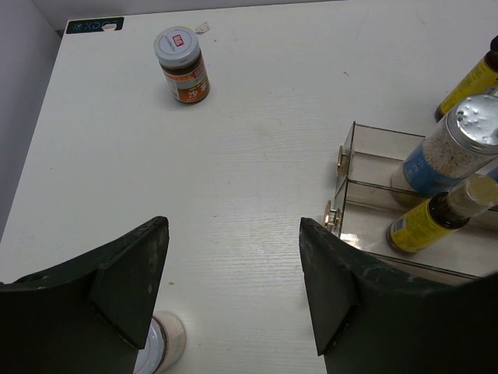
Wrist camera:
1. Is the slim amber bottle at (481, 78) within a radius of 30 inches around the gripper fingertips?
Yes
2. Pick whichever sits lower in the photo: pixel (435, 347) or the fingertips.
Pixel (435, 347)
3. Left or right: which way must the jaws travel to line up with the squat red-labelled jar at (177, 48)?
Left
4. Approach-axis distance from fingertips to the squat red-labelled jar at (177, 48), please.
Approx. 12.7 inches
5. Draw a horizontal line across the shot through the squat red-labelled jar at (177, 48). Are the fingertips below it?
Yes
